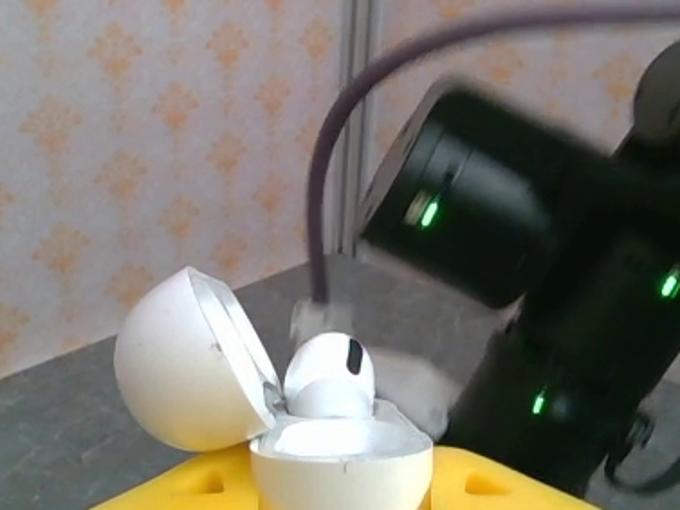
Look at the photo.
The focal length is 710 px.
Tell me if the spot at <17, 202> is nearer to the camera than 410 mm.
No.
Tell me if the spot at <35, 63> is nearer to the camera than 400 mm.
No.
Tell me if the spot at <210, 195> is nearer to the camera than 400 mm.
No.
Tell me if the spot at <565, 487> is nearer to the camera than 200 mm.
No.
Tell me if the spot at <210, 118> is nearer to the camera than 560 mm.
No.
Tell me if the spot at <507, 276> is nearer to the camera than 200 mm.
No.
